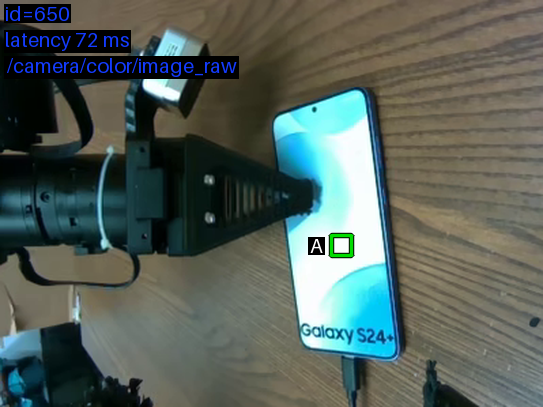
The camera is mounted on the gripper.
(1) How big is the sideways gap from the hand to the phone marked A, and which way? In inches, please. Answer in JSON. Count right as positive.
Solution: {"right_in": 1.3}
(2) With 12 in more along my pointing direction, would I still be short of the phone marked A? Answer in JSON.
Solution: {"value": false}
